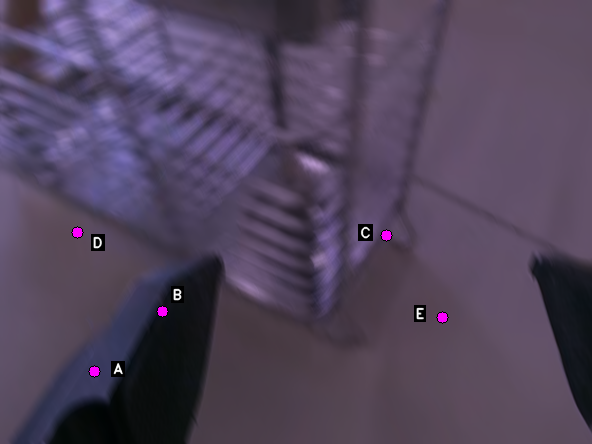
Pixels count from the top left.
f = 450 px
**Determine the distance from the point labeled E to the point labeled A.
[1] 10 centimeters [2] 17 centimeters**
2

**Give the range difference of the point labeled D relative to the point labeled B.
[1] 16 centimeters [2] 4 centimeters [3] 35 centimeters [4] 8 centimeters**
1

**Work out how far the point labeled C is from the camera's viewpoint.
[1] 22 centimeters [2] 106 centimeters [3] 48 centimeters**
1

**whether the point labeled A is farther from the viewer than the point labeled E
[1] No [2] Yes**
1

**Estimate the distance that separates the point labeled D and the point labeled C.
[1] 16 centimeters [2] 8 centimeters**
1

